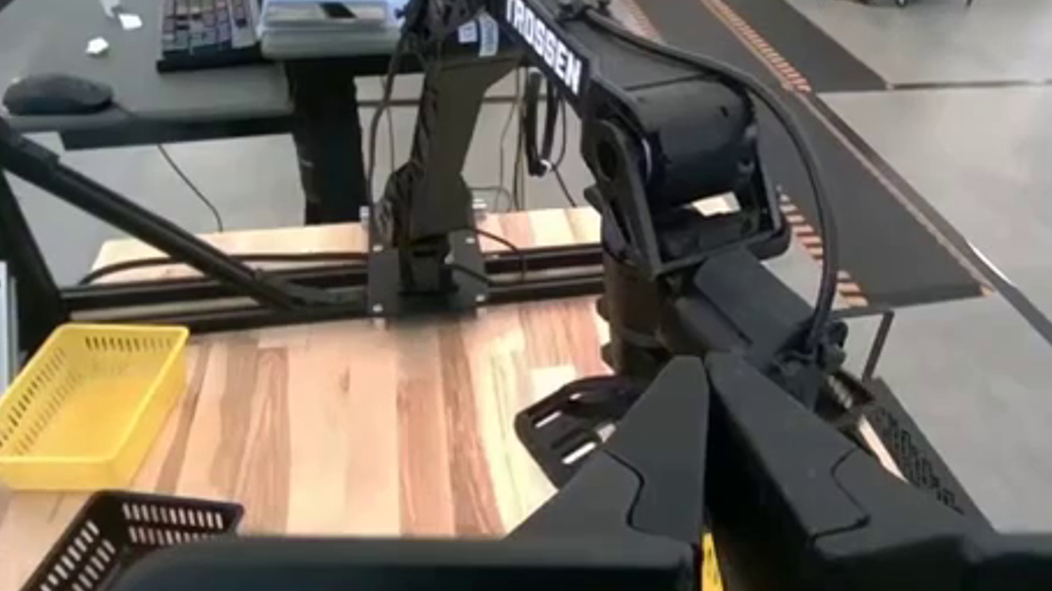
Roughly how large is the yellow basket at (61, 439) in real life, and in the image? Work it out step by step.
Actual size: about 15.8 cm
Opposite edges: (31, 488), (124, 327)
Apparent size = sqrt((124 - 31)^2 + (488 - 327)^2) = 186 px
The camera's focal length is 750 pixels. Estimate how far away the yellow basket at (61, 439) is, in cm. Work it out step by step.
Distance = focal length * actual size / apparent size = 750 * 15.8 / 186 = 63.7 cm
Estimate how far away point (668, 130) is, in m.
0.33
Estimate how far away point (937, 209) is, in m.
2.77
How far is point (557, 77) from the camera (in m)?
0.39
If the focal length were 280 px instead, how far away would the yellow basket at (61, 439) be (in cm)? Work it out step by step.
Distance = focal length * actual size / apparent size = 280 * 15.8 / 186 = 23.8 cm
